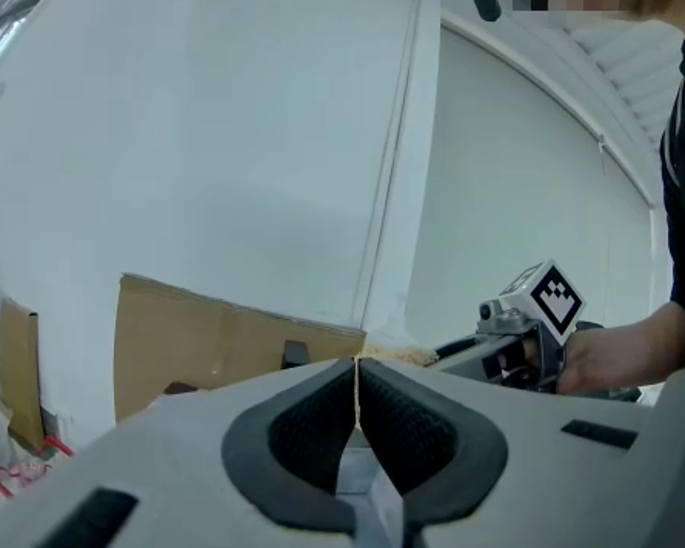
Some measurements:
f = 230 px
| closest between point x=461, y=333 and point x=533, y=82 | point x=461, y=333 |
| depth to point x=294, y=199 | 545 mm |
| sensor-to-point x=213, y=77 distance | 489 mm |
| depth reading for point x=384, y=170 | 587 mm |
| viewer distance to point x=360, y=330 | 563 mm |
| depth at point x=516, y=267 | 938 mm |
